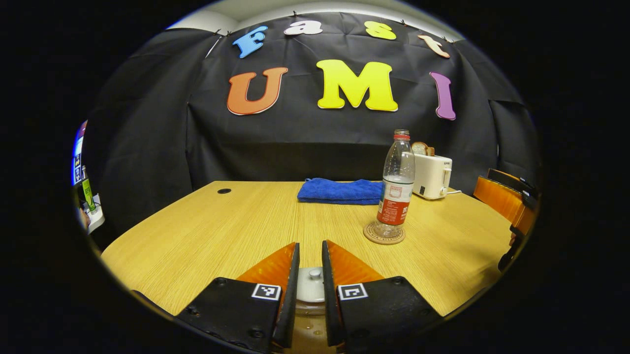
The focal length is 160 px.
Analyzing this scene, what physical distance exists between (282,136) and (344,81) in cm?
38.3

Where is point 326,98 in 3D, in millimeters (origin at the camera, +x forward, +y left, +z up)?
(560, -54, 375)

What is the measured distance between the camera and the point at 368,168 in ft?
2.011

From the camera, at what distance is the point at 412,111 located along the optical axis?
0.510 metres

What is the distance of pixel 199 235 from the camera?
0.787ft

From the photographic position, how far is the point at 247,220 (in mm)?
327

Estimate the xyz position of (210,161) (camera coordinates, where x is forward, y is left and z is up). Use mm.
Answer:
(653, 504, 105)

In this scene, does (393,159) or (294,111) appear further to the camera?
(294,111)

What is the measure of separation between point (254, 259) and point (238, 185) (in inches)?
18.25

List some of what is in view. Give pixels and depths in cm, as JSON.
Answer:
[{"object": "lid", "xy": [310, 285], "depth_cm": 8.2}]

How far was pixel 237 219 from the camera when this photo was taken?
327 mm

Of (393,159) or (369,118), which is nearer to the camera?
(393,159)

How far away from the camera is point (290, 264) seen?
0.102 m

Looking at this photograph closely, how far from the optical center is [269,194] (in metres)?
0.502

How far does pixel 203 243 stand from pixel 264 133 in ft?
1.712

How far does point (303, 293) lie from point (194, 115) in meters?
0.918

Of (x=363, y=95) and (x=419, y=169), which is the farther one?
(x=363, y=95)

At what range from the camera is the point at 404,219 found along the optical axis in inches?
9.39
